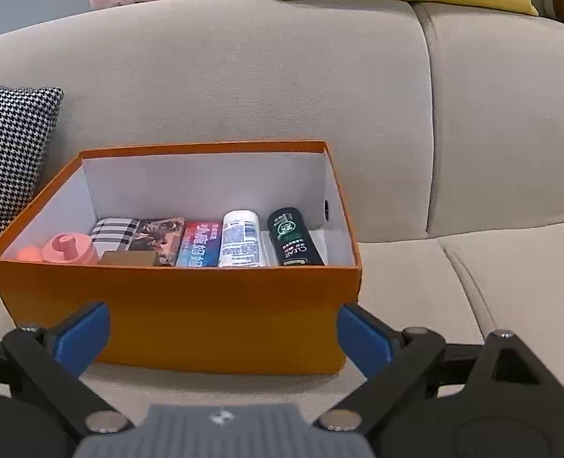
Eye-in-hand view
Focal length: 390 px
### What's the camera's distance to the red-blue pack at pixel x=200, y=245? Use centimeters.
43.1 cm

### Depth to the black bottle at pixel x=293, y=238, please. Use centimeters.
41.5 cm

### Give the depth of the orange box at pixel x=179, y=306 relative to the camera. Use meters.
0.273 m

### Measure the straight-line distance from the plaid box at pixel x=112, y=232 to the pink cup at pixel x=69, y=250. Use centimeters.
10.3 cm

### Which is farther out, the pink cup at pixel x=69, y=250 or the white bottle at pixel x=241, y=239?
the white bottle

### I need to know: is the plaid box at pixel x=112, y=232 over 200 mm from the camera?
yes

